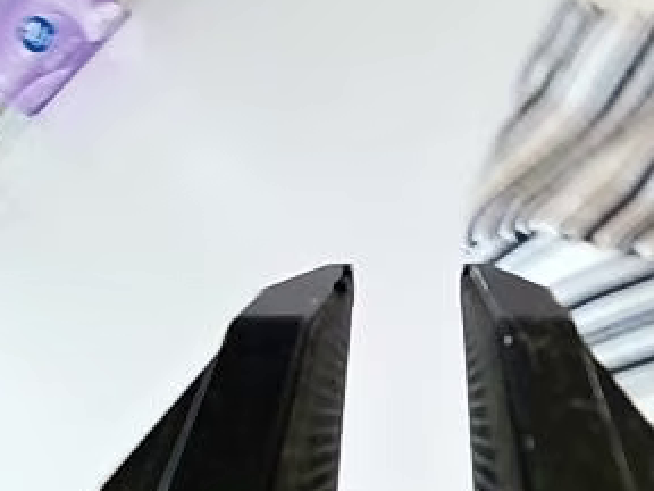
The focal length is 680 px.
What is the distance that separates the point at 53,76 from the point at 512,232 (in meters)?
0.47

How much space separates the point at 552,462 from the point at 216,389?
32mm

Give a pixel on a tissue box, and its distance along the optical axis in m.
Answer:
[37,32], 0.549 m

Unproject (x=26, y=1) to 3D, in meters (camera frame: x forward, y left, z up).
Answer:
(0.540, 0.214, 0.177)

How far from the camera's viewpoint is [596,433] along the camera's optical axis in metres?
0.06

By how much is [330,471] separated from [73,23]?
1.809 feet

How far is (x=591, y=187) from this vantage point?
17.9 cm

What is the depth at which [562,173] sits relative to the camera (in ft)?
0.62

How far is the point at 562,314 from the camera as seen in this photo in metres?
0.07

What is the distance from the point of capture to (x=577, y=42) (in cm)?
21.1

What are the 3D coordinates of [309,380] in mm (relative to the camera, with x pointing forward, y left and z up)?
(70, 2, -14)

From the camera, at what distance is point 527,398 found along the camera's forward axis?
63 mm

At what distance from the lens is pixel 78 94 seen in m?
0.53

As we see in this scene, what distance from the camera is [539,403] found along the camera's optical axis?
6.2 cm

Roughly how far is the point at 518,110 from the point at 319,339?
0.539 ft
